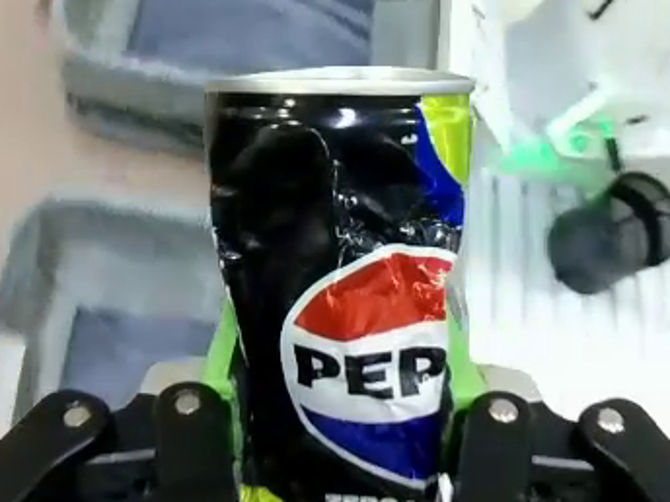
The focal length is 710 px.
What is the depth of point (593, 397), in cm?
54.3
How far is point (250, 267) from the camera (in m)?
0.12
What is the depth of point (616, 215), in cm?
53.7
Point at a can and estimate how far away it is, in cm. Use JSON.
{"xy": [335, 164], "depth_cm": 11.1}
